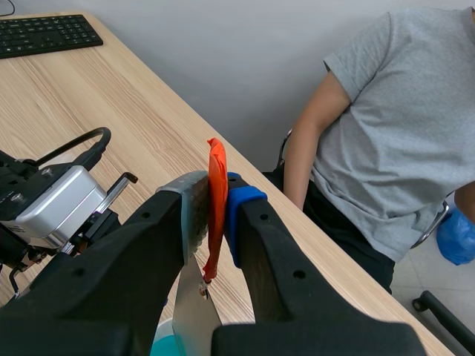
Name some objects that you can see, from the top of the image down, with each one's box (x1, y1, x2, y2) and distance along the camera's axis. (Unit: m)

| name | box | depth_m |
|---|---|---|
| black keyboard | [0, 15, 103, 59] | 0.610 |
| chair | [277, 129, 449, 248] | 0.818 |
| blue plastic bag | [436, 208, 475, 266] | 1.533 |
| chair | [412, 291, 475, 355] | 1.290 |

